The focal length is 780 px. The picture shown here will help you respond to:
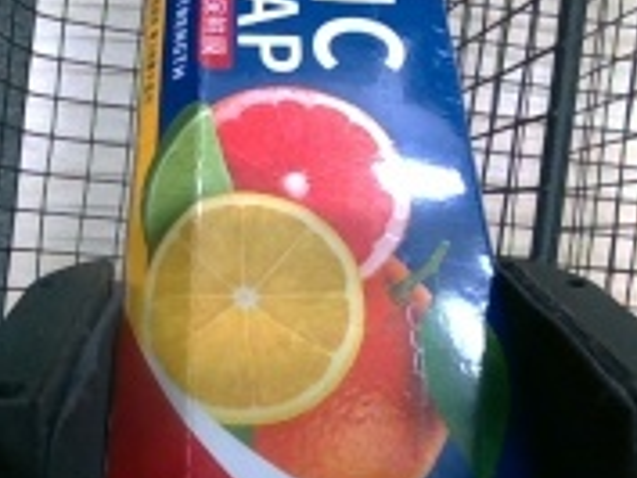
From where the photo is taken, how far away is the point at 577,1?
15.4 centimetres

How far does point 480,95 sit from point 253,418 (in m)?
0.27

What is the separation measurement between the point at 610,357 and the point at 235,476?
0.04 meters

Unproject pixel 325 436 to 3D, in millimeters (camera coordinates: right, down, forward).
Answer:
(1, 20, 81)

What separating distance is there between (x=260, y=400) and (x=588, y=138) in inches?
11.12

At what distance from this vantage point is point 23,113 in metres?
0.28

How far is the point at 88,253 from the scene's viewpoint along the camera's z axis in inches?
11.45

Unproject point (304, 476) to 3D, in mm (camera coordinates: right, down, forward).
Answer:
(-2, 24, 78)

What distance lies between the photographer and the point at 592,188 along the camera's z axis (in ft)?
1.09

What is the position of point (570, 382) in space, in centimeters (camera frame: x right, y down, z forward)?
(2.5, 1.4, 8.0)

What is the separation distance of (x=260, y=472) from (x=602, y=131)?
0.29m

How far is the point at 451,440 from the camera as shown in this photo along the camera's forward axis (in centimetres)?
8.3

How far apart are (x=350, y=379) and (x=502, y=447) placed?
1.7 centimetres

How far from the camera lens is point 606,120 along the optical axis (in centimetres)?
33.4

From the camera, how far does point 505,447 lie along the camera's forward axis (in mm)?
84

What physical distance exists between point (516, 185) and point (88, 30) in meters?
0.18

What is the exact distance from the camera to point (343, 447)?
80 mm

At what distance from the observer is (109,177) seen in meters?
0.29
